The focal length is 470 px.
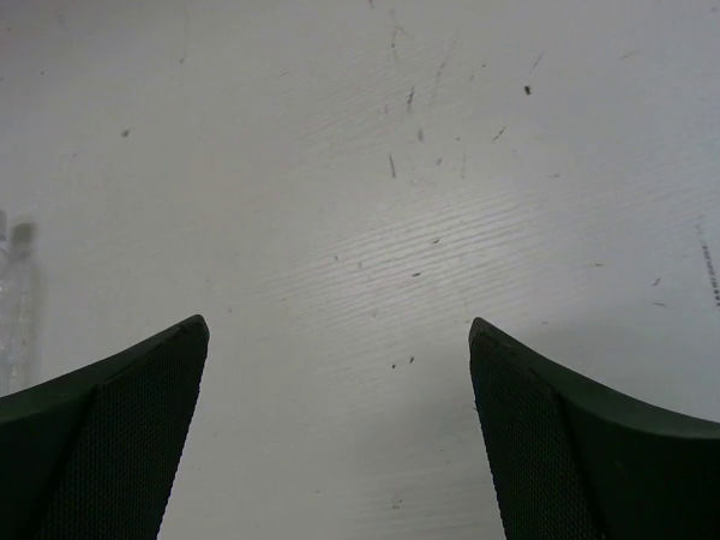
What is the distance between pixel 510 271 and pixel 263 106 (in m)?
0.20

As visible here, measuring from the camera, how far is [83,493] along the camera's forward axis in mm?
82

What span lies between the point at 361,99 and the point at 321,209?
0.07 metres

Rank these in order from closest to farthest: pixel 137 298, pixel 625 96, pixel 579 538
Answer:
pixel 579 538 → pixel 625 96 → pixel 137 298

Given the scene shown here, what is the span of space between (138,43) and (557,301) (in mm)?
377

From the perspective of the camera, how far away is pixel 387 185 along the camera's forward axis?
28.4 cm

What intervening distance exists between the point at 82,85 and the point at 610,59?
40.5 cm

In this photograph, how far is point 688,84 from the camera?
235 mm

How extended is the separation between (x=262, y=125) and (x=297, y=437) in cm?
20.7

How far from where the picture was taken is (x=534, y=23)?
0.878 feet

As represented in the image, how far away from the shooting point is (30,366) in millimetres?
369

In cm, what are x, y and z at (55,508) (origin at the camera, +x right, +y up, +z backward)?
(-4.9, -3.9, -7.5)

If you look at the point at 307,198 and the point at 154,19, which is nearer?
the point at 307,198

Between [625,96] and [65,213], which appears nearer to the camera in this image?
[625,96]

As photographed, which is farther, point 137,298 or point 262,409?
point 137,298

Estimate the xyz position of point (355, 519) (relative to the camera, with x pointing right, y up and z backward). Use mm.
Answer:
(-2, -139, -258)

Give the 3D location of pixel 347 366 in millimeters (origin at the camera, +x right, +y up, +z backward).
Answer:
(-7, -57, -275)

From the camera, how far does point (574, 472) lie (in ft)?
0.25

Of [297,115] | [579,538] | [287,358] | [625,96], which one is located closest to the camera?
[579,538]

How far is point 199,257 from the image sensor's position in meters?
0.33

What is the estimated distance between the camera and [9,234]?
1.327 feet

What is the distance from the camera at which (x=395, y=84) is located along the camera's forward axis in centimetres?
29.3

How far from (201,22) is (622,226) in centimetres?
33.2
